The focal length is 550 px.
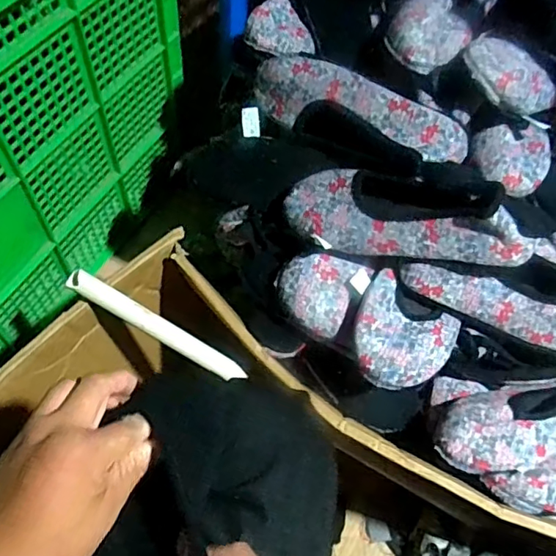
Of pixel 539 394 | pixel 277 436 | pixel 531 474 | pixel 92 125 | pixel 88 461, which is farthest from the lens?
pixel 92 125

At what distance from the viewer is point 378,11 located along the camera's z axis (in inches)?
27.13

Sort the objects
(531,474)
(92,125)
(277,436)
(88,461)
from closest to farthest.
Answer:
(88,461) → (277,436) → (531,474) → (92,125)

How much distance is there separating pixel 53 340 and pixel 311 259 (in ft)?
0.969

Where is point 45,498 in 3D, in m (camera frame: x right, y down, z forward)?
(-0.131, 0.124, 0.310)

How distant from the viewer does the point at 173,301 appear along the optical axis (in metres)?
0.770

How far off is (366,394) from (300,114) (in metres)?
0.335

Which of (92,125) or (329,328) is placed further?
(92,125)

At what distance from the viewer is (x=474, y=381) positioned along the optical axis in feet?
2.123

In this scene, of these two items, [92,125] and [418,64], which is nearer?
[418,64]

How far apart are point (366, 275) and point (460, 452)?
0.208 m

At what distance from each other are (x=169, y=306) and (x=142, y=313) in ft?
0.498

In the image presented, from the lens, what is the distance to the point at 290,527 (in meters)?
0.390

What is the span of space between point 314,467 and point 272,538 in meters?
0.060

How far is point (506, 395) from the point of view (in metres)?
0.602

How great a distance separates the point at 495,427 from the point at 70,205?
64.7cm

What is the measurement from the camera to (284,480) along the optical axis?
385 millimetres

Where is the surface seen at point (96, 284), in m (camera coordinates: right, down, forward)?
(-0.200, 0.008, 0.609)

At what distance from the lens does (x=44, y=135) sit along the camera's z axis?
71.4 cm

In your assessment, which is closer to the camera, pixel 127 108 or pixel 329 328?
pixel 329 328

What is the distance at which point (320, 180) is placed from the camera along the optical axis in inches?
24.14

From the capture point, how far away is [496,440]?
0.572 meters

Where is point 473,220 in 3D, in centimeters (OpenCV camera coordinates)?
(18.7, -5.5, 52.7)
